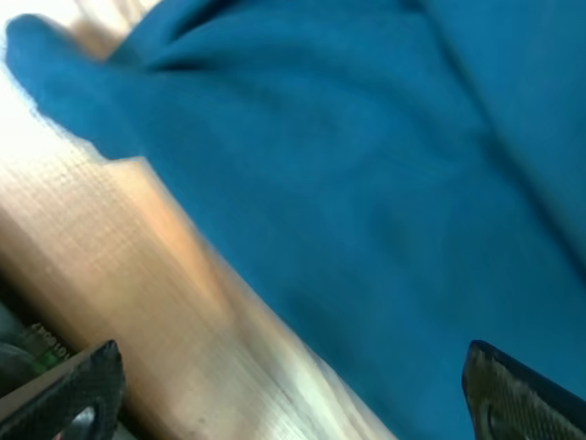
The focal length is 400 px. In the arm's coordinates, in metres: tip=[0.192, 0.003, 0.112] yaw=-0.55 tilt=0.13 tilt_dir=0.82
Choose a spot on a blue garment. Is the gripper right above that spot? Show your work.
Blue garment: at (415, 153)
Going straight down, the gripper lands at: (288, 211)
Gap right in the picture: about 0.064 m
Gap up in the picture: about 0.031 m
Picture right, in the arm's axes = (cos(yaw), sin(yaw)) = (cos(-0.55), sin(-0.55)) = (0.853, -0.523)
Picture up, in the arm's axes = (-sin(yaw), cos(yaw)) = (0.523, 0.853)
Move = gap right * picture right + gap up * picture up = 0.064 * (0.853, -0.523) + 0.031 * (0.523, 0.853) = (0.071, -0.007) m
New position = tip + move = (0.192, 0.003) + (0.071, -0.007) = (0.263, -0.004) m
Distance to move = sqrt(0.071^2 + (-0.007)^2) = 0.071 m
Lined up (within 0.02 m)? 0.071 >= 0.02, so no
